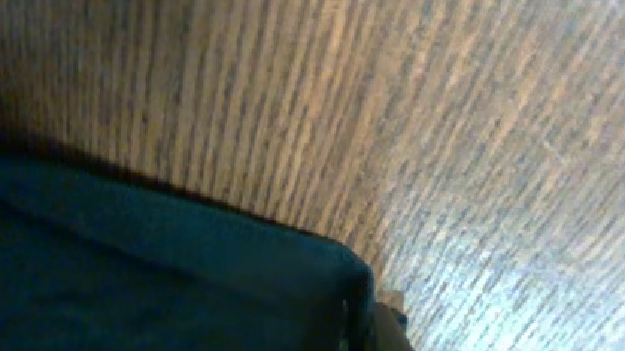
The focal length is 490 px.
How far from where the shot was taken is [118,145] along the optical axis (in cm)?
8.6

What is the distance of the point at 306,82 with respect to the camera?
0.075 metres

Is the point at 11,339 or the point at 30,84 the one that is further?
the point at 11,339

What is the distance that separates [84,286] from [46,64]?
0.045 meters

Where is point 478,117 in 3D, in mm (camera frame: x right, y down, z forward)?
(26, -9, 74)

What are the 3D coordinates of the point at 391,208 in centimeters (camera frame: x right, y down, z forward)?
(1.4, 0.6, 8.6)

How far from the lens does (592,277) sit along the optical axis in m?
0.089

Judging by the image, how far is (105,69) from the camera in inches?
3.08

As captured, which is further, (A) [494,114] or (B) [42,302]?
(B) [42,302]

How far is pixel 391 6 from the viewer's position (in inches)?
2.61

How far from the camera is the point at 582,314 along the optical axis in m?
0.095

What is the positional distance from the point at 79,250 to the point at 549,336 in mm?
96

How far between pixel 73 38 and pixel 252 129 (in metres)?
0.030

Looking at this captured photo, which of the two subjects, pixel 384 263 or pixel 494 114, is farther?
pixel 384 263

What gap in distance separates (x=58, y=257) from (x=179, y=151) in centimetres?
3.4

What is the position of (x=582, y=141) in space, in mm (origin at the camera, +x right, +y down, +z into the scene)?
(43, -5, 74)

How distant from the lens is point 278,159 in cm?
8.3

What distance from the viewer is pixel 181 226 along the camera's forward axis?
0.297 feet

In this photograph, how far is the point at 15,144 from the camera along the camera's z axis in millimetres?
89
